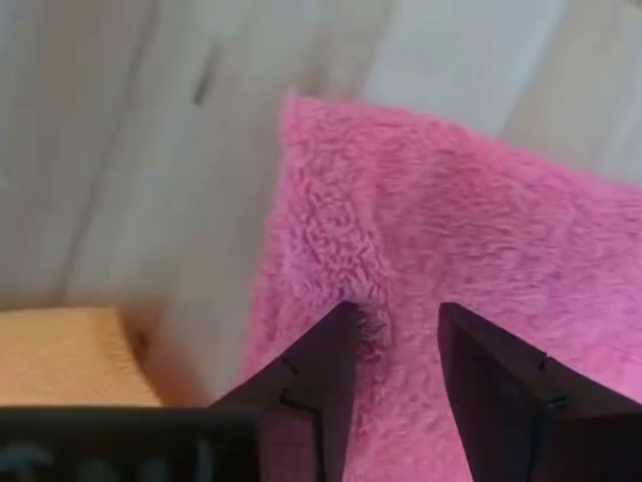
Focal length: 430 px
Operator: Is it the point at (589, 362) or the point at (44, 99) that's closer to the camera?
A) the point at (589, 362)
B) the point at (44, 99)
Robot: B
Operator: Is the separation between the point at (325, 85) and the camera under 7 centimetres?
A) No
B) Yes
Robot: A
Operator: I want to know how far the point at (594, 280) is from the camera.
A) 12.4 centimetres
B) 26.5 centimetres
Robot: A
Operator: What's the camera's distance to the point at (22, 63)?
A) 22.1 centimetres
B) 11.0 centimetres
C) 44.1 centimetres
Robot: B
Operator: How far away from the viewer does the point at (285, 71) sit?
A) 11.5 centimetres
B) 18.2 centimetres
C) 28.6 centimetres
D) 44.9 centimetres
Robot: A
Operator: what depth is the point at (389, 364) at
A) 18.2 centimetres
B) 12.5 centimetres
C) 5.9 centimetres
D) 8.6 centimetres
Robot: B
